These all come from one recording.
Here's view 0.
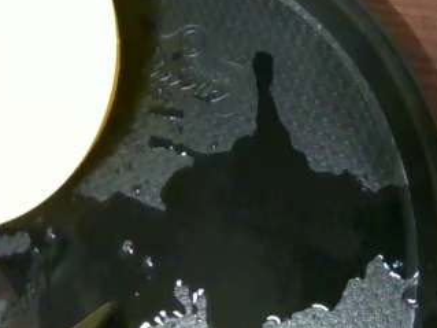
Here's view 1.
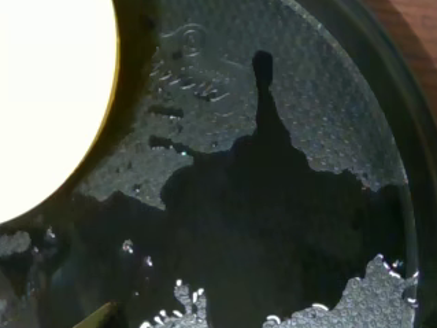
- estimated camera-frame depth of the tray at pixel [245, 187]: 8.4 in
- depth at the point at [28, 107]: 10.0 in
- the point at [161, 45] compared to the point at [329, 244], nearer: the point at [329, 244]
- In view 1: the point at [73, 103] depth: 9.6 in
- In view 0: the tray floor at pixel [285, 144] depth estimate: 8.2 in
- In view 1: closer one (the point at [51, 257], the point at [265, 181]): the point at [265, 181]
